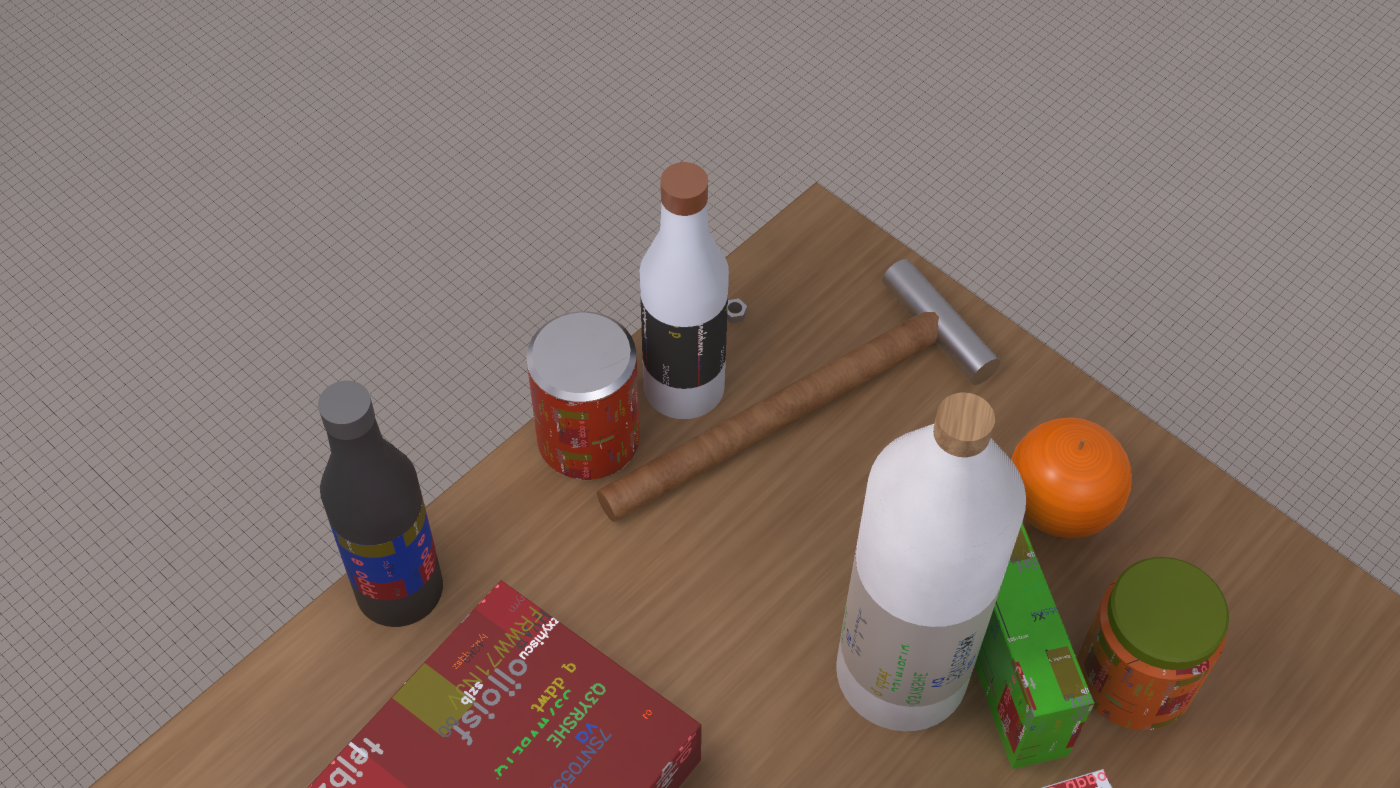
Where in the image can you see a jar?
[1153,642]

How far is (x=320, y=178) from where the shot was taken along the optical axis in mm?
2384

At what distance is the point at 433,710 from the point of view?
42.14 inches

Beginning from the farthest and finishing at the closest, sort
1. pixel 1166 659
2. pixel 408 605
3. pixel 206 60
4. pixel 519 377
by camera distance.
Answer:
1. pixel 206 60
2. pixel 519 377
3. pixel 408 605
4. pixel 1166 659

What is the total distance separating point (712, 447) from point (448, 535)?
195mm

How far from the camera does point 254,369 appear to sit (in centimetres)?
220.7

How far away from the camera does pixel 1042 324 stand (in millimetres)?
2257

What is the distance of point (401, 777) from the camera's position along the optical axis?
104.6 centimetres

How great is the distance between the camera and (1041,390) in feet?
4.196

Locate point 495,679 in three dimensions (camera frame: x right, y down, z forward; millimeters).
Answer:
(-128, 179, 1082)

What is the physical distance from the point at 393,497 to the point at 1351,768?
63.7cm

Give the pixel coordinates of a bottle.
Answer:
(684, 301)

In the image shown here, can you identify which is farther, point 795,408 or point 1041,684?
point 795,408

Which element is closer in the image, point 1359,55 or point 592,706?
point 592,706

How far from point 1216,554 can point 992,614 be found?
0.211m

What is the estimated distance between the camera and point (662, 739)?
1.061m

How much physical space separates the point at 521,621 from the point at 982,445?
354 mm

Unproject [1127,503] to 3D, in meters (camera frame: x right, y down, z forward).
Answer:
(0.303, 0.078, 1.226)

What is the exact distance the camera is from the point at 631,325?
2.251 meters
